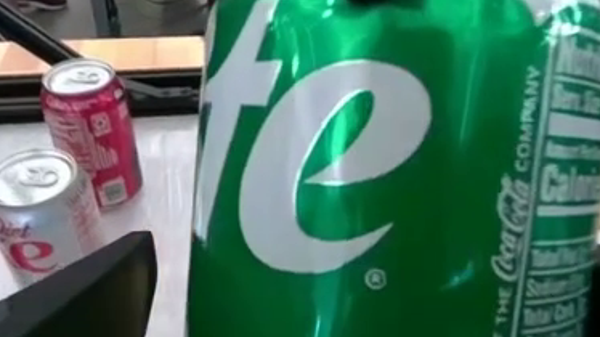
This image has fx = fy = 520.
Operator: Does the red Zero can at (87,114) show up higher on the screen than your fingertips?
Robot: yes
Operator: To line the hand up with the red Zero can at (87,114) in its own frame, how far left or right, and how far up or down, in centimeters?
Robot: left: 17.1 and down: 4.4
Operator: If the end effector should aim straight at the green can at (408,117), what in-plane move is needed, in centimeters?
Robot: right: 0.4 and up: 3.9
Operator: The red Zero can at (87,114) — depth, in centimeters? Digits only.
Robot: 40.4
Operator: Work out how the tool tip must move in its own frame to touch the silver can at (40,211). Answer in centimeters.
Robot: left: 16.2, down: 7.5 and forward: 18.8
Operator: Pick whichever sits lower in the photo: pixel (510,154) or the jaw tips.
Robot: the jaw tips
